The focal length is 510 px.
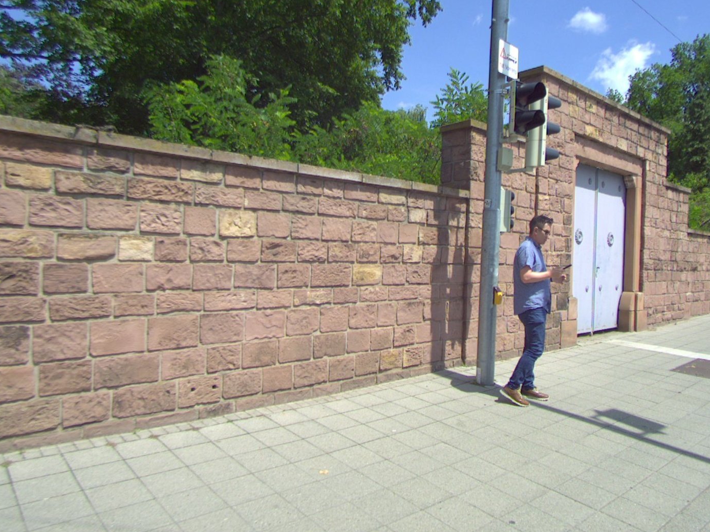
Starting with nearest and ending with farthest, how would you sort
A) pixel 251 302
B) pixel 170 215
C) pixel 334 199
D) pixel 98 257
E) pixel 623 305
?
1. pixel 98 257
2. pixel 170 215
3. pixel 251 302
4. pixel 334 199
5. pixel 623 305

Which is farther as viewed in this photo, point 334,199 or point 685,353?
point 685,353

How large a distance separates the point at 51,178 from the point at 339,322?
2.72 m

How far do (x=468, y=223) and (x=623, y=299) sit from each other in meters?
5.12

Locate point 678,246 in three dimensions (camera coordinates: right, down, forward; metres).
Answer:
(6.91, -0.41, 10.83)

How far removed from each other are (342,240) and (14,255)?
272 centimetres

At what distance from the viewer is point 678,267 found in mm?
10900

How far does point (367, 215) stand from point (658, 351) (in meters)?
5.32

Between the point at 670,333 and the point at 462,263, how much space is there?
18.0ft

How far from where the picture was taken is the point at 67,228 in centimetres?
347

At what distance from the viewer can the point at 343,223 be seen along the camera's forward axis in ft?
16.4

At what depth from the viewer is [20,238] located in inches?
129

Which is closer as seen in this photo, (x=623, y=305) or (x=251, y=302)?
(x=251, y=302)

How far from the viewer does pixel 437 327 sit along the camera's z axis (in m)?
5.98

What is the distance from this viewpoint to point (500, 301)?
5.43 meters

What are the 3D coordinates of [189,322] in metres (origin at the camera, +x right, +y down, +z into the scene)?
(-1.32, 0.43, 4.05)

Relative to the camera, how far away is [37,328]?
3.37 metres

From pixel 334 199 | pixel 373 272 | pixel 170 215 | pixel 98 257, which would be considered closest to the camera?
pixel 98 257

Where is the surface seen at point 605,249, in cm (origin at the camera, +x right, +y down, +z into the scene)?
(454, -29, 920)

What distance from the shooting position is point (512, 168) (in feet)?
18.7

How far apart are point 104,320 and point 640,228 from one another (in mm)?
9427

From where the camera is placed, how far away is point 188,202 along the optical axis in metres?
4.00
